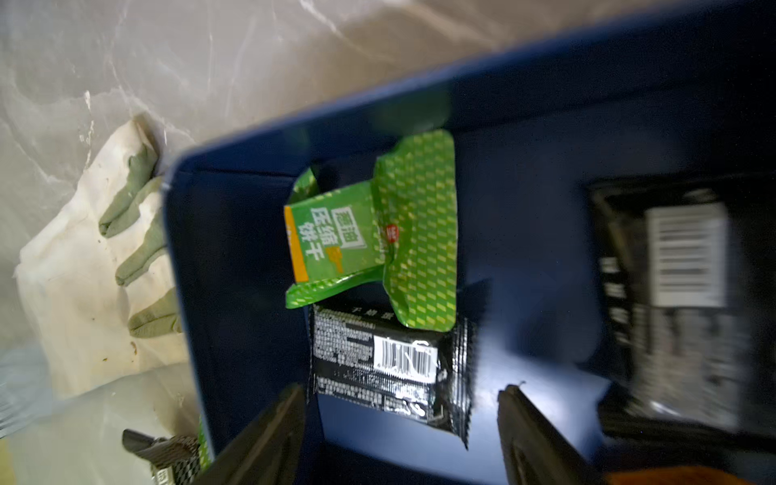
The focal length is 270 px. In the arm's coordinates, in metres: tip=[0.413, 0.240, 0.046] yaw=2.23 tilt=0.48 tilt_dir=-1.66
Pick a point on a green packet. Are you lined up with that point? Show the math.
Green packet: pixel (336, 247)
Where the gripper would land: (411, 367)
Gap right in the image ≈ -0.029 m
Gap up in the image ≈ 0.045 m
Image right, in the arm's axes = (cos(yaw), sin(yaw)) = (cos(2.23), sin(2.23)) = (-0.612, 0.790)
Image up, in the arm's axes = (-sin(yaw), cos(yaw)) = (-0.790, -0.612)
Move = gap right · image right + gap up · image up = -0.029 · (-0.612, 0.790) + 0.045 · (-0.790, -0.612) = (-0.018, -0.050) m
Target = tip + move = (0.413, 0.240) + (-0.018, -0.050) = (0.395, 0.190) m
Length of the move = √((-0.018)² + (-0.050)²) = 0.053 m
Lined up (within 0.02 m)? 0.053 ≥ 0.02, so no
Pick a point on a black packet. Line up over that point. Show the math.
Black packet: pixel (391, 368)
Where the gripper would land: (411, 367)
Gap right in the image ≈ -0.009 m
Gap up in the image ≈ -0.003 m
Image right, in the arm's axes = (cos(yaw), sin(yaw)) = (cos(2.23), sin(2.23)) = (-0.612, 0.790)
Image up, in the arm's axes = (-sin(yaw), cos(yaw)) = (-0.790, -0.612)
Move = gap right · image right + gap up · image up = -0.009 · (-0.612, 0.790) + (-0.003) · (-0.790, -0.612) = (0.008, -0.005) m
Target = tip + move = (0.413, 0.240) + (0.008, -0.005) = (0.421, 0.235) m
Length of the move = √(0.008² + (-0.005)²) = 0.009 m
Already lined up (within 0.02 m)? 0.009 < 0.02, so yes
